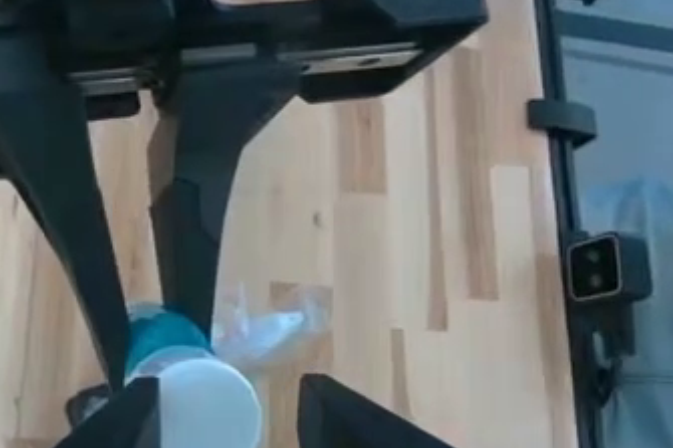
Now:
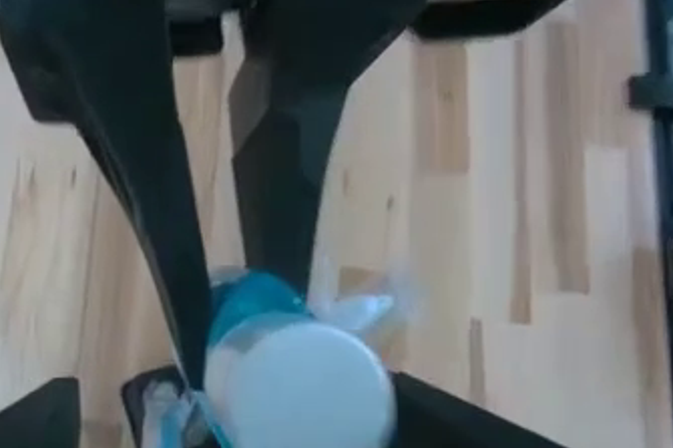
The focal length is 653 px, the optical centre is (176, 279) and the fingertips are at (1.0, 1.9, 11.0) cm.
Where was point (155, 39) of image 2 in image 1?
[75, 117]
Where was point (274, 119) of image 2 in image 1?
[178, 182]
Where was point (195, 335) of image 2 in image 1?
[117, 362]
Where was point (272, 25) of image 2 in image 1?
[175, 104]
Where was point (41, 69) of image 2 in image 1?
out of view
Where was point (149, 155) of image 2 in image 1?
[77, 209]
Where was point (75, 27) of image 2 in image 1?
[11, 103]
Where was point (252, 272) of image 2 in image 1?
[164, 309]
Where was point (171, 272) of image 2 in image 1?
[98, 307]
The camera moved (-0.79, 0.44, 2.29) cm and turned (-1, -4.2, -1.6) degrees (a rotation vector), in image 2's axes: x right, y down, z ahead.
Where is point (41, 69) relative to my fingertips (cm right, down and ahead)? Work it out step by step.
Same point in image 1: out of view, so can't triangulate
Depth by eye: about 12.5 cm
Right of the camera = (x - centre x) * depth / focal length = (41 - 176) * 12.5 / 653 = -2.6 cm
Down from the camera = (y - centre y) * depth / focal length = (69 - 279) * 12.5 / 653 = -4.0 cm
Offset = (right, down, depth) - fingertips = (-2.6, -4.0, 12.5) - (1.0, 1.9, 11.0) = (-3.6, -5.9, 1.5) cm
Between the fingers? no
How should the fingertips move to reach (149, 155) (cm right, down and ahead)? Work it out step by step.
Same point in image 1: (77, 209)
Lens distortion: small
With the camera's turn undone = (77, 209) rotated by (1, 4.2, 1.6) degrees = (127, 196)
Disparity in y = 196 - 155 = 41 px
Pixels from centre = 196 - 279 = -83 px
Depth = (focal length * move down - pixels from centre * move ahead) / disparity = (653 * 0.44 - (-83) * 2.29) / 41 = (287.32 - (-190.07)) / 41 = 477.39 / 41 = 11.6 cm
Right of the camera = (x - centre x) * depth / focal length = (149 - 176) * 11.6 / 653 = -0.5 cm
Down from the camera = (y - centre y) * depth / focal length = (155 - 279) * 11.6 / 653 = -2.2 cm
Offset = (right, down, depth) - fingertips = (-0.5, -2.2, 11.6) - (1.0, 1.9, 11.0) = (-1.5, -4.1, 0.6) cm
Between the fingers? no
